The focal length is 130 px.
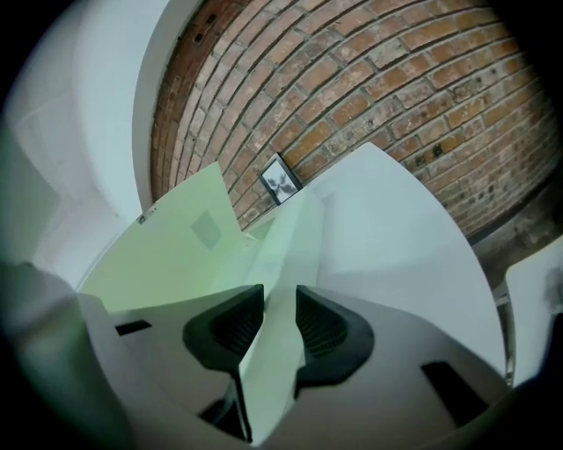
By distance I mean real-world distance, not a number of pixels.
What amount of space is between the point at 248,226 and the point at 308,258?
57.1 cm

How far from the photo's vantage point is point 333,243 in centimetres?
17.3

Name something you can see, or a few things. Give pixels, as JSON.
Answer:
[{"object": "raised cover", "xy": [168, 247]}]

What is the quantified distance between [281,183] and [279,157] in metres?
0.081

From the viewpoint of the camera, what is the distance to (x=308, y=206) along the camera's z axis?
0.206 metres

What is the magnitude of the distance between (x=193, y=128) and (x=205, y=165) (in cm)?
15.8

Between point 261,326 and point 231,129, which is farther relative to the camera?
point 231,129

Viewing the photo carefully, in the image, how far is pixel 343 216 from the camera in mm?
193

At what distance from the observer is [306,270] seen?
0.483ft

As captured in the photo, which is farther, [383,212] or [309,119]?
[309,119]

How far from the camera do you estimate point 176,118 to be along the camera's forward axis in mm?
367

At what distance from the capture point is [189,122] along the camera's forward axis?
37.5 cm

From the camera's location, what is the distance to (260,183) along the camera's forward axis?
0.489 m

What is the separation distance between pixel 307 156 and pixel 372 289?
15.07 inches

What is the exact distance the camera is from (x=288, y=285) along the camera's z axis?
0.125m

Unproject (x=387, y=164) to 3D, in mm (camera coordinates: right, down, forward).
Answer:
(177, -97, 179)

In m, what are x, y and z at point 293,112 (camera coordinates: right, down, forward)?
(0.030, -0.302, 0.301)

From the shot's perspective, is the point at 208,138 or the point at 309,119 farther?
the point at 208,138
